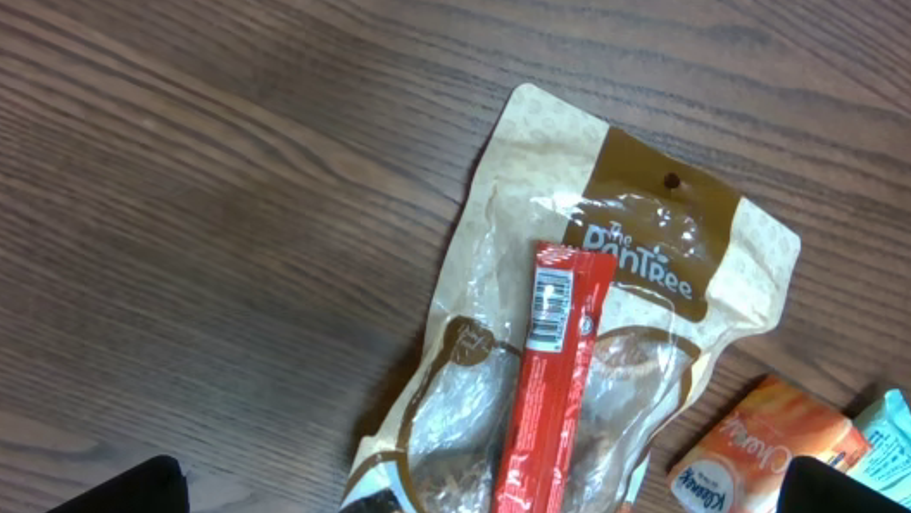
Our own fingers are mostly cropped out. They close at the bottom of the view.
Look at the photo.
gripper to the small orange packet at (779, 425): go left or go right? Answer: right
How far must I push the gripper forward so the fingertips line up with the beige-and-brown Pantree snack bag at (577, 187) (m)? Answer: 0.154 m
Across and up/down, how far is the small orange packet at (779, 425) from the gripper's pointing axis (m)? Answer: right by 0.138 m, down by 0.093 m
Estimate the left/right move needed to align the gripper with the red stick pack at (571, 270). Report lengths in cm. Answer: right by 3.9 cm
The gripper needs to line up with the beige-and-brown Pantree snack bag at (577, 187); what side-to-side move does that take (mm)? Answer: right by 43 mm
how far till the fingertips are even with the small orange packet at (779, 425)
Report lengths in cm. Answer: 12.8 cm
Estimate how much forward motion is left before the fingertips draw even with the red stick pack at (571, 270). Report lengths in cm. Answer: 13.1 cm
